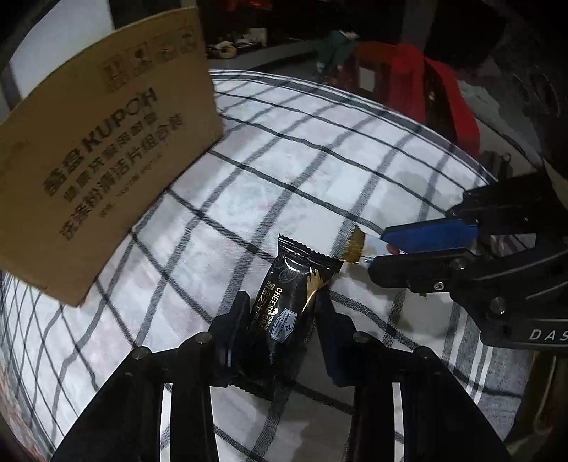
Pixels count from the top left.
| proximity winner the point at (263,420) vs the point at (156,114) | point at (263,420) |
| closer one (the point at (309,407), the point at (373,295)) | point at (309,407) |
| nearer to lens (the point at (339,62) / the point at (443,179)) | point at (443,179) |
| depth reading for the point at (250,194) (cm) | 17.3 |
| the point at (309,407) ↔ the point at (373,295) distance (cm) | 8.0 |
